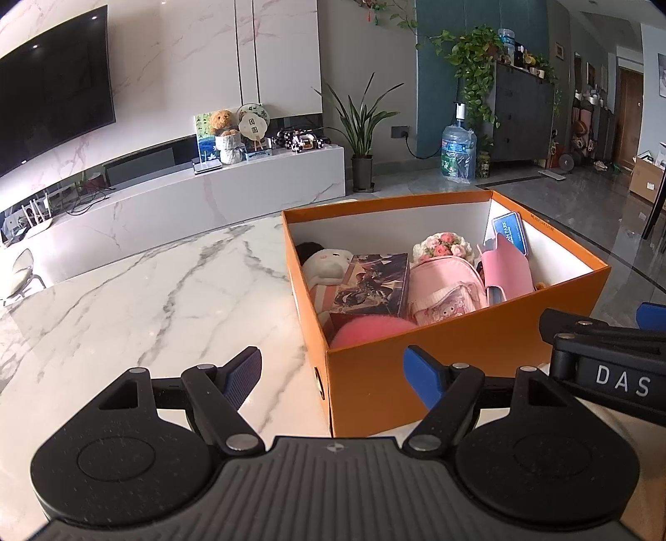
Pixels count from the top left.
the white console located at [188, 194] camera range = 137.4 cm
camera range to the spot at pixel [187, 458] = 5.1 cm
the marble wall located at [174, 61] vs the spot at pixel [315, 390] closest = the spot at pixel [315, 390]
farther item, the spot at pixel [451, 176] vs the spot at pixel [349, 27] = the spot at pixel [451, 176]
nearer of the spot at pixel [82, 173] and the spot at pixel [529, 340] = the spot at pixel [529, 340]
